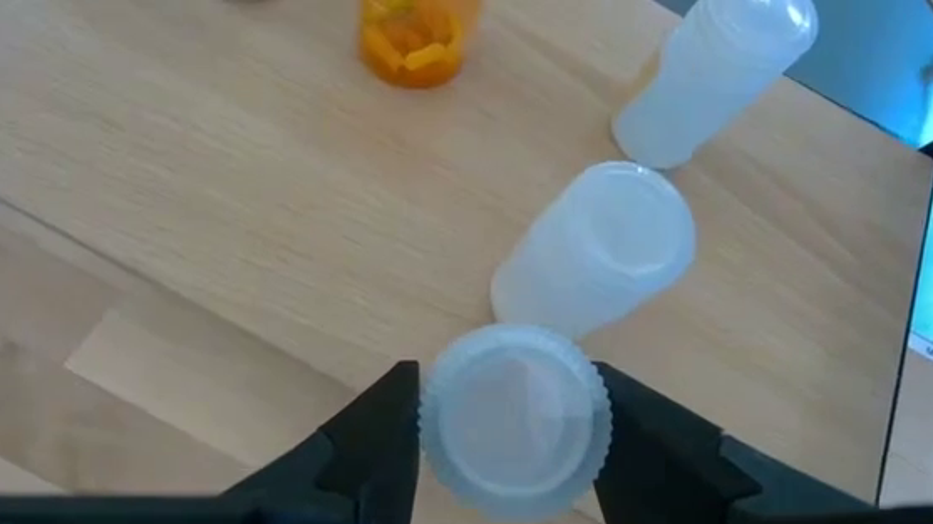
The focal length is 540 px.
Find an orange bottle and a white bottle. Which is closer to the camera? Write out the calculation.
Orange bottle: pixel (414, 30), depth ≈ 18.2 cm
White bottle: pixel (739, 41), depth ≈ 14.9 cm
Compare the depths: 14.9 < 18.2
Closer to the camera: white bottle
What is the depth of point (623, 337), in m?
0.176
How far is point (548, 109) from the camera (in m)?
0.197
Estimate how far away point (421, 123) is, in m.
0.186
